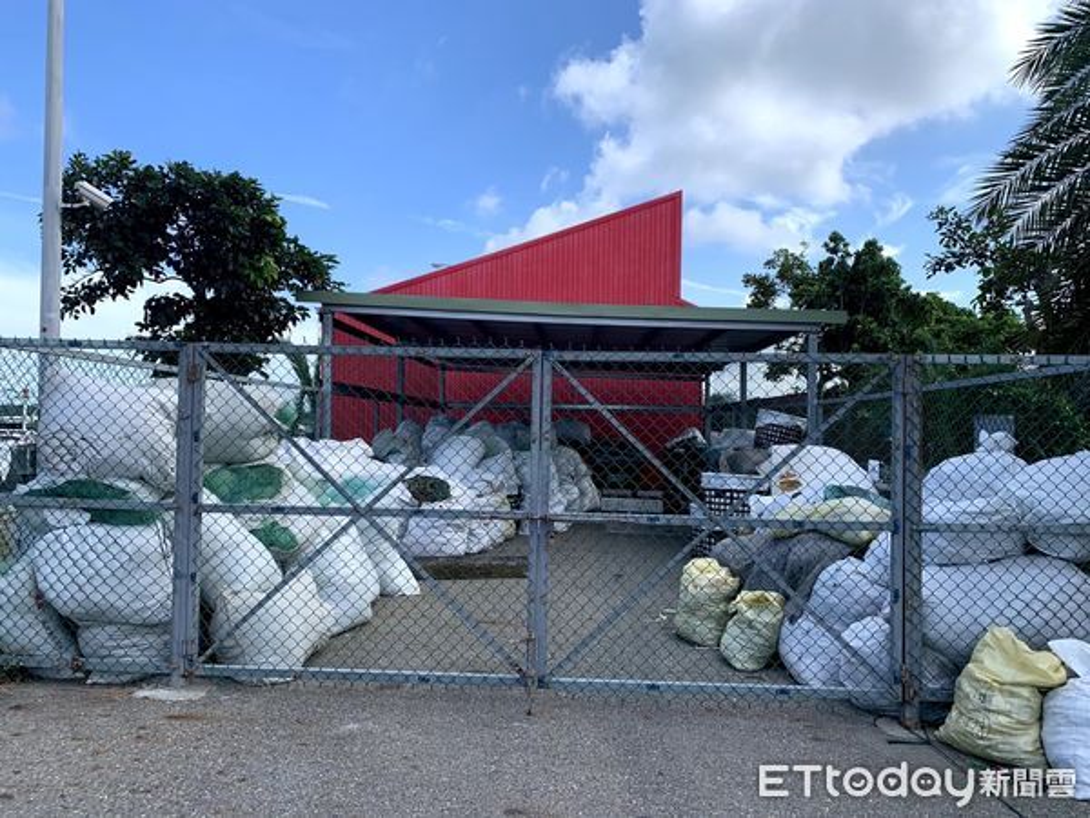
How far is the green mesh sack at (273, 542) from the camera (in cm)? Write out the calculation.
Opposite edges: (262, 522), (295, 558)
True size ≈ 30.6 cm
Apparent size = √((295 - 262)² + (558 - 522)²) = 49 px
Focal length ≈ 840 px
Depth = focal length × true size / apparent size = 840 × 30.6 / 49 = 524.6 cm
